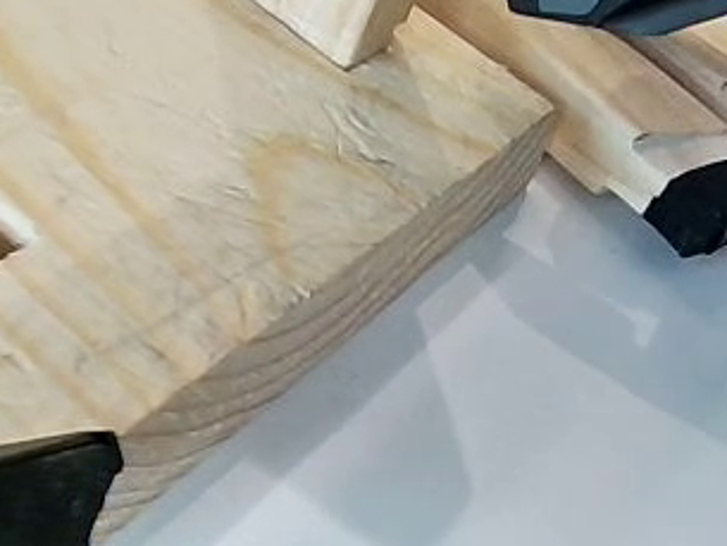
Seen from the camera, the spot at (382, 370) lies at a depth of 14.9 cm.
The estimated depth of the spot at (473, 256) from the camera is 17.5 cm.
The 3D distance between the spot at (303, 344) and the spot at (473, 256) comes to 5.6 cm.
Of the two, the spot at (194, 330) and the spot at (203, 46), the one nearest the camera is the spot at (194, 330).
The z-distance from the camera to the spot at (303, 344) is 13.8 cm.
